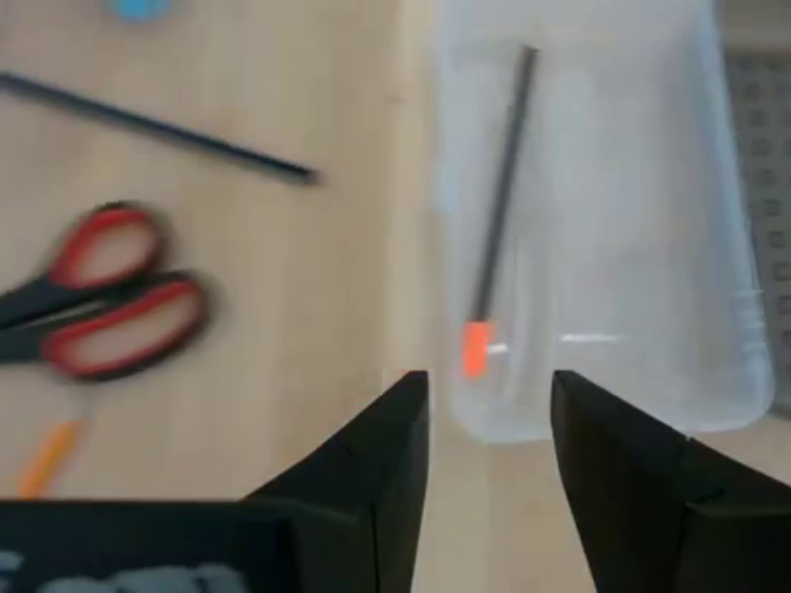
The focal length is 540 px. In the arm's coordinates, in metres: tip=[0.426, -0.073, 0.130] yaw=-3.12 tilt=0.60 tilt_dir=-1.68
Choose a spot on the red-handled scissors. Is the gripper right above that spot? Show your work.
Red-handled scissors: pixel (0, 331)
Spot straight below the gripper: (433, 411)
Error right in the image ≈ -0.183 m
Error up in the image ≈ 0.031 m
Image right, in the arm's axes = (cos(yaw), sin(yaw)) = (cos(-3.12), sin(-3.12)) = (-1.000, -0.022)
Image up, in the arm's axes = (-sin(yaw), cos(yaw)) = (0.022, -1.000)
Move = error right * image right + error up * image up = -0.183 * (-1.000, -0.022) + 0.031 * (0.022, -1.000) = (0.184, -0.027) m
New position = tip + move = (0.426, -0.073) + (0.184, -0.027) = (0.610, -0.100) m
Length of the move = sqrt(0.184^2 + (-0.027)^2) = 0.186 m
Lined up (within 0.02 m)? 0.186 >= 0.02, so no
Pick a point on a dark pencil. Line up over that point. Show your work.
Dark pencil: pixel (4, 81)
Spot straight below the gripper: (433, 411)
Error right in the image ≈ -0.204 m
Error up in the image ≈ 0.149 m
Image right, in the arm's axes = (cos(yaw), sin(yaw)) = (cos(-3.12), sin(-3.12)) = (-1.000, -0.022)
Image up, in the arm's axes = (-sin(yaw), cos(yaw)) = (0.022, -1.000)
Move = error right * image right + error up * image up = -0.204 * (-1.000, -0.022) + 0.149 * (0.022, -1.000) = (0.207, -0.145) m
New position = tip + move = (0.426, -0.073) + (0.207, -0.145) = (0.633, -0.218) m
Length of the move = sqrt(0.207^2 + (-0.145)^2) = 0.253 m
Lined up already (within 0.02 m)? 0.253 >= 0.02, so no
